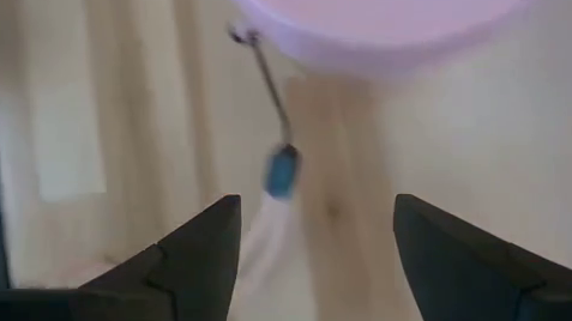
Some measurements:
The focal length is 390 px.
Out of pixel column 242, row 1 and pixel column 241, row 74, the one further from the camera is pixel column 241, row 74.
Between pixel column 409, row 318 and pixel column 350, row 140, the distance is 8 centimetres.
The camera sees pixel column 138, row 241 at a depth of 17 centimetres.
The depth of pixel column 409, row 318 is 16 centimetres.
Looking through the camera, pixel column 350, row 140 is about 16 centimetres away.
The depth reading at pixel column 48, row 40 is 18 centimetres.
